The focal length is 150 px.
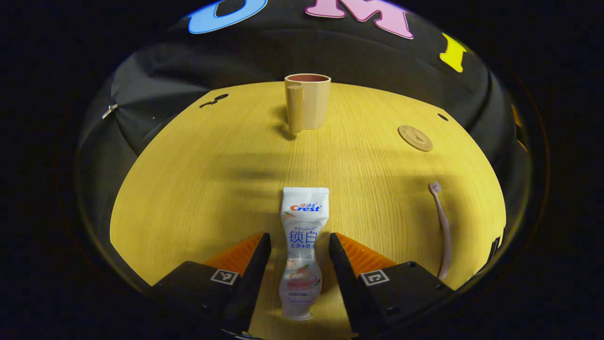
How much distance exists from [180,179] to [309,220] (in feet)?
0.707

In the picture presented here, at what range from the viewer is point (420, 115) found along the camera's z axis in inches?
13.02

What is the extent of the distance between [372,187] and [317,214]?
0.086m

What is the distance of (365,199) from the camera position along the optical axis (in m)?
0.168

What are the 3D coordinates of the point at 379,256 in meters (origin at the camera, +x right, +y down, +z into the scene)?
(0.061, 0.072, 0.089)

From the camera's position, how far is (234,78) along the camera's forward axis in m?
0.441

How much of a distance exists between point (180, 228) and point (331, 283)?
194mm

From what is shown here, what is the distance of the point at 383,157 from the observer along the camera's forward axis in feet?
0.697

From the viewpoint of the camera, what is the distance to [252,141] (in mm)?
237

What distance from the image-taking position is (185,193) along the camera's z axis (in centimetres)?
17.2

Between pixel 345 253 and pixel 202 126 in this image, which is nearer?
pixel 345 253

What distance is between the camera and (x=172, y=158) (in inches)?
8.69

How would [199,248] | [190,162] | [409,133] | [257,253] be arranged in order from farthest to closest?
[409,133], [190,162], [199,248], [257,253]

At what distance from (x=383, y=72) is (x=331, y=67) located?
0.188m

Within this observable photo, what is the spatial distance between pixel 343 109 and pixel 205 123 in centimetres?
33.2

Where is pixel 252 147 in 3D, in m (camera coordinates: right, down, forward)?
(-0.077, -0.049, 0.229)

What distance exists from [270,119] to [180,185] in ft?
0.710

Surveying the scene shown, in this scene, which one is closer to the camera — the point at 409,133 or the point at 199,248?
the point at 199,248

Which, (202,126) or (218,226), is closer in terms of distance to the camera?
(218,226)

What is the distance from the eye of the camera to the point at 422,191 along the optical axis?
17.0 centimetres

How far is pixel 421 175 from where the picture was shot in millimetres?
189

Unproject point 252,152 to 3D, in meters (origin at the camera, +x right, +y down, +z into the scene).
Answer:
(-0.074, -0.038, 0.221)

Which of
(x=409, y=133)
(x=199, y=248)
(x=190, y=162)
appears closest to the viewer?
(x=199, y=248)
